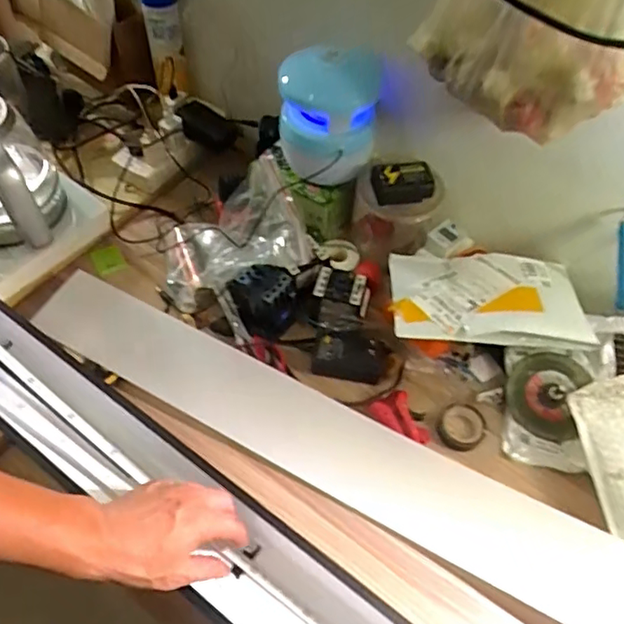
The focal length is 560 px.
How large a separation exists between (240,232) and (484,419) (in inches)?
15.67

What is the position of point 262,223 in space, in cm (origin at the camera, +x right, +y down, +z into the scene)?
(-6.4, -11.5, 72.4)

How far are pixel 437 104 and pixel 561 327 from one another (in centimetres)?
30.0

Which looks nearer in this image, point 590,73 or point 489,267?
point 590,73

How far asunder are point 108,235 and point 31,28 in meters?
0.498

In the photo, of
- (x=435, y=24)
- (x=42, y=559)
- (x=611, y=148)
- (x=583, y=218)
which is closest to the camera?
(x=42, y=559)

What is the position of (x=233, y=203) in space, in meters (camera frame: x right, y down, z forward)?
(-0.107, -0.148, 0.764)

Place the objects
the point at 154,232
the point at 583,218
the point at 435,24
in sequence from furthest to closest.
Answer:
1. the point at 154,232
2. the point at 583,218
3. the point at 435,24

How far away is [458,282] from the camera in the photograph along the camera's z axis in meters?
0.687

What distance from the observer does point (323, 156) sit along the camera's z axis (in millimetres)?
718

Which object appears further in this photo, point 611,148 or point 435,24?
point 611,148

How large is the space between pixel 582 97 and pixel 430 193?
8.76 inches

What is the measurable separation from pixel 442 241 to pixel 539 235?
0.420 ft

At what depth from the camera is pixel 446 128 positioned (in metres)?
0.683

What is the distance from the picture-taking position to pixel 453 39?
1.904 ft

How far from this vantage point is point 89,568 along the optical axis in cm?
41.7

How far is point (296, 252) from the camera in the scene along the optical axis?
2.345 feet

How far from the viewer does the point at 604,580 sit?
1.767 ft

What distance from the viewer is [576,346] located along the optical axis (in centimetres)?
64.2

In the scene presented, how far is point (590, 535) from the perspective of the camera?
21.84 inches

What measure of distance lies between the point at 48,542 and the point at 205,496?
0.132 metres

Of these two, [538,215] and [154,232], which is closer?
[538,215]

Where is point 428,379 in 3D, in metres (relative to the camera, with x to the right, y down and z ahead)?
(0.144, 0.084, 0.692)
